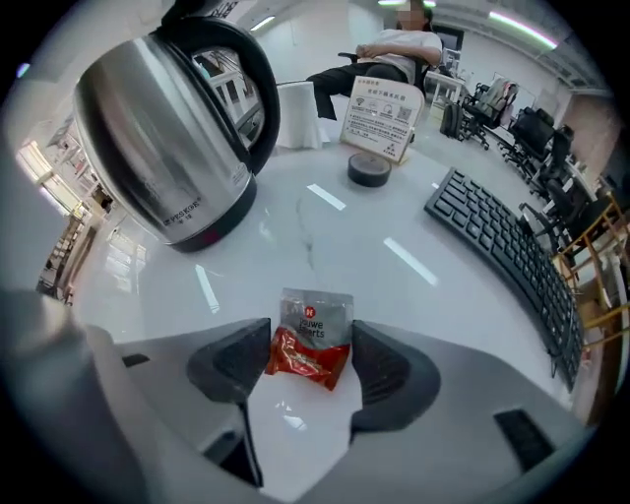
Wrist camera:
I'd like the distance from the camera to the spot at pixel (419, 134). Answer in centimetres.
121.9 centimetres.
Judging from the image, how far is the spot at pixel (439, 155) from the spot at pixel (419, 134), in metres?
0.485 metres.
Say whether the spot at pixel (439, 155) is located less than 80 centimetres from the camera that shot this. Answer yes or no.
No.
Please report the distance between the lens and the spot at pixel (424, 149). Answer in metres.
1.040 metres.
